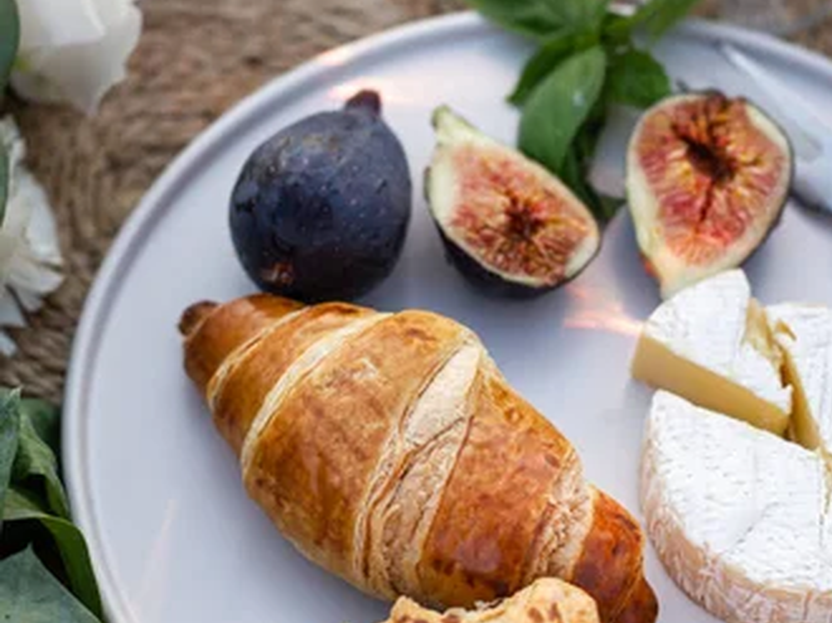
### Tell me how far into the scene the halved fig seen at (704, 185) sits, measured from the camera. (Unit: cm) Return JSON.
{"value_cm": 65.4}

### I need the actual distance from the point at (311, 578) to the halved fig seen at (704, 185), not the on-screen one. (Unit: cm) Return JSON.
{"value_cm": 14.2}

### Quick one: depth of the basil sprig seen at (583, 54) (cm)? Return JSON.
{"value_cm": 68.4}

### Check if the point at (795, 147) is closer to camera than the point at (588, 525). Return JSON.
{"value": false}

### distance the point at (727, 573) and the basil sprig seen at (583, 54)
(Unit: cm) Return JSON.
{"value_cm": 16.5}

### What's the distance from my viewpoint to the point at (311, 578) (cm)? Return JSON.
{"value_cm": 60.4}

